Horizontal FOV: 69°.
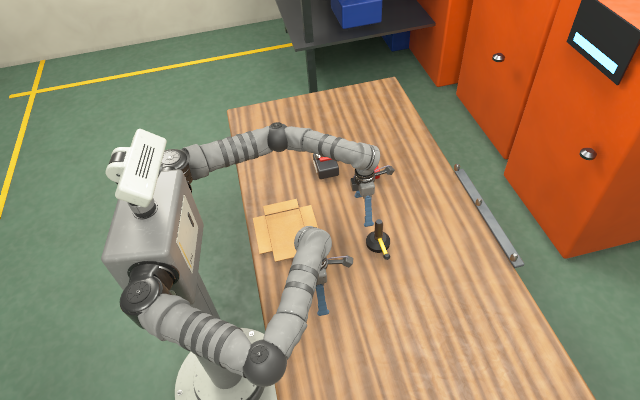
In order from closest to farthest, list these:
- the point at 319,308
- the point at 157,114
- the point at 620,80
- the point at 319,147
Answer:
1. the point at 319,308
2. the point at 319,147
3. the point at 620,80
4. the point at 157,114

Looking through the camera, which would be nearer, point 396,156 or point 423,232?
point 423,232

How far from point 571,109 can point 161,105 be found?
9.700 ft

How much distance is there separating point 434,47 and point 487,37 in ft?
2.06

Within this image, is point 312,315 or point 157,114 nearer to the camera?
point 312,315

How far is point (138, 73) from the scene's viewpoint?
4.13 metres

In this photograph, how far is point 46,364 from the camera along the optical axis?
2.39 meters

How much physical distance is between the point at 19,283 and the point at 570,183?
3.11m

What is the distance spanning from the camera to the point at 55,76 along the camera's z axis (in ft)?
13.76

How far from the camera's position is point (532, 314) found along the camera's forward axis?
1532 mm

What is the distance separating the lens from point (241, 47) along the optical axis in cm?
432.0

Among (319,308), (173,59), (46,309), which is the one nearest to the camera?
(319,308)

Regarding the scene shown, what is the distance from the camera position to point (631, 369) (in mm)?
2193

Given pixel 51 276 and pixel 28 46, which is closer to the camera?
pixel 51 276

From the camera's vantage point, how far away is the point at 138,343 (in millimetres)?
2437

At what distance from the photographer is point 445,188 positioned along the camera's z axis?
1919 mm

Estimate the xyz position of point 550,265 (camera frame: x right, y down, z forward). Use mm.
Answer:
(1275, 362, 2590)

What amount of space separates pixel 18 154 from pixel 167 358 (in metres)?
2.19

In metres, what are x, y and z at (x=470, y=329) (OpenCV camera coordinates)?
(0.486, 0.418, 1.511)

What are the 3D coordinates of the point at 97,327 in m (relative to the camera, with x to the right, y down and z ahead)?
(-1.194, 0.684, 2.513)

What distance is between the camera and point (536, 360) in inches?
56.37

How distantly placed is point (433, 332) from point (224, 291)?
1.42 metres

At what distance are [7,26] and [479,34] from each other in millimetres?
3948
